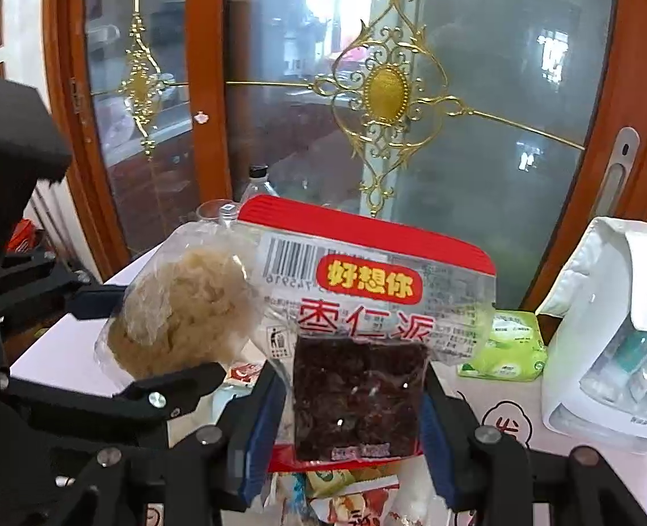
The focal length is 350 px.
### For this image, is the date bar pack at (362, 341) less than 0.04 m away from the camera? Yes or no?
no

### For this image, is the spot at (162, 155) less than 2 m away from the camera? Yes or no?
yes

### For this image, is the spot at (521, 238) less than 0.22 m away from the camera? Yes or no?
no

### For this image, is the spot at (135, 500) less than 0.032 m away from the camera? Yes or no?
no

